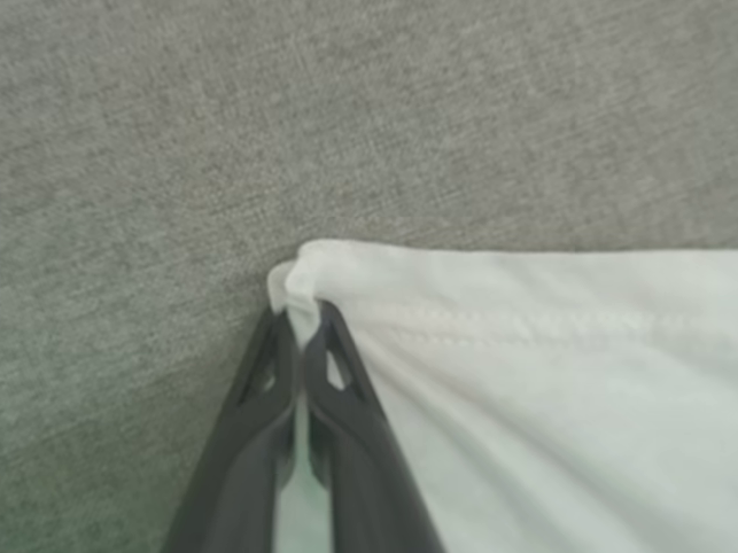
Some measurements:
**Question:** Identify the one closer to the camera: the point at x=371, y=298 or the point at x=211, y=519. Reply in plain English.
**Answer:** The point at x=211, y=519 is closest.

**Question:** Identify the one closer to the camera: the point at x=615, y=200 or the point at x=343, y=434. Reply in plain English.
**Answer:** The point at x=343, y=434 is closest.

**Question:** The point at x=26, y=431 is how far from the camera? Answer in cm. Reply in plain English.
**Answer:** 8.0 cm.

